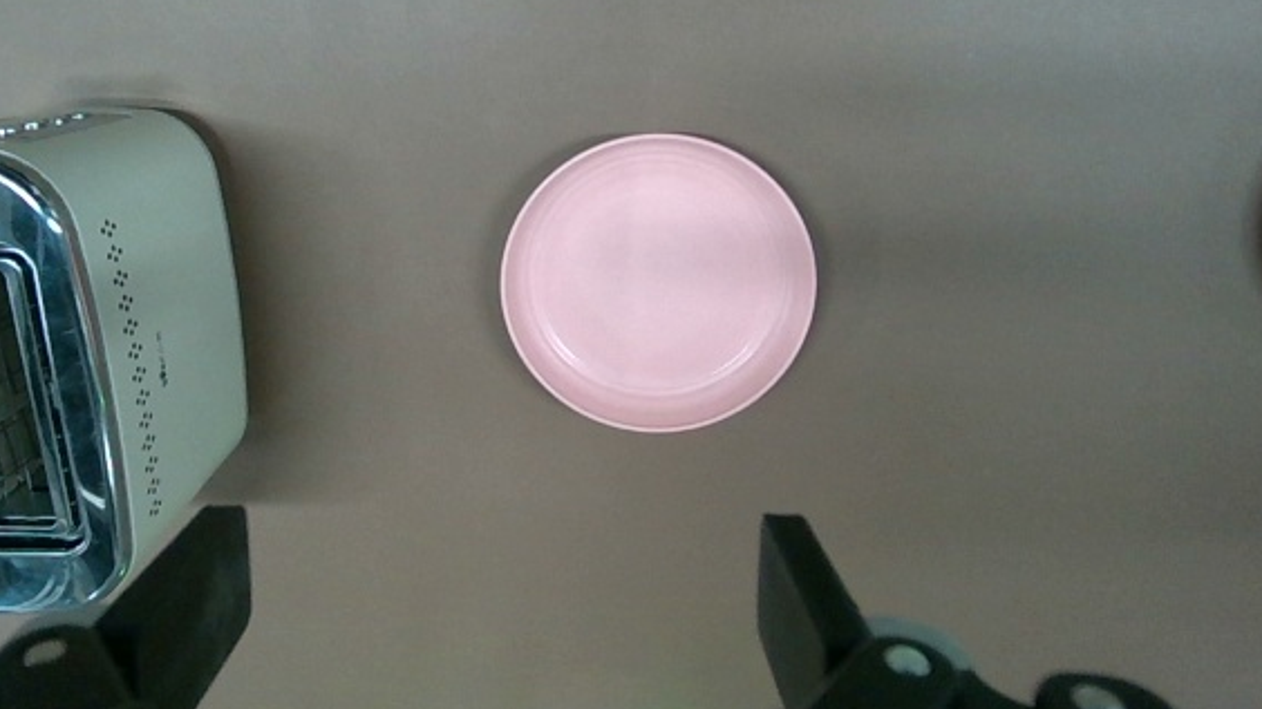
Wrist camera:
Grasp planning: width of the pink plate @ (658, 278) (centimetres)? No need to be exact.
20
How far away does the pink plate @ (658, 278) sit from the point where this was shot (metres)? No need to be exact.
0.57
